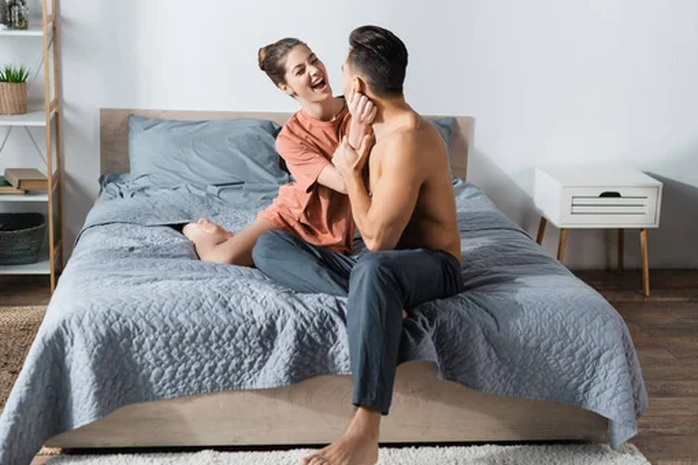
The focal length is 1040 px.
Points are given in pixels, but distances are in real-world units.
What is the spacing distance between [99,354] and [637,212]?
98.4 inches

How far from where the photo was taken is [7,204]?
4.38 metres

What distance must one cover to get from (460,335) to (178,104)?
2.11 meters

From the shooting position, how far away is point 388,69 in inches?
104

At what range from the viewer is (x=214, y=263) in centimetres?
307

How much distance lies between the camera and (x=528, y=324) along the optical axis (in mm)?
2693

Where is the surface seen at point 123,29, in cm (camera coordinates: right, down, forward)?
(-92, -83, 423)

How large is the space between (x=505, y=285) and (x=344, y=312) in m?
0.51

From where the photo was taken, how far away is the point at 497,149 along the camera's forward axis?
453 cm

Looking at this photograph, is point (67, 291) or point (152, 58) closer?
point (67, 291)

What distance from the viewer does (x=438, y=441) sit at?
2786 millimetres

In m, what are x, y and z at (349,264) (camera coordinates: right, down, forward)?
(0.00, 0.09, 2.93)

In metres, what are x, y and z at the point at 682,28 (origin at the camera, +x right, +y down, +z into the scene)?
(1.43, -0.88, 4.48)

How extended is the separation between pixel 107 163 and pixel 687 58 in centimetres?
252

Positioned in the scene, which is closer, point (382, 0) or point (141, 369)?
point (141, 369)

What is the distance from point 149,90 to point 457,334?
7.08 feet

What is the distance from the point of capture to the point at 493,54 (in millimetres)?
4414

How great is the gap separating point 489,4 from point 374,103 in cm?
183

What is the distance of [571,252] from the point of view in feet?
15.3

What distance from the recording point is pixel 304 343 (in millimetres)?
2617

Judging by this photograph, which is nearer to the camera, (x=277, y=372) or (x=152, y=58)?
(x=277, y=372)
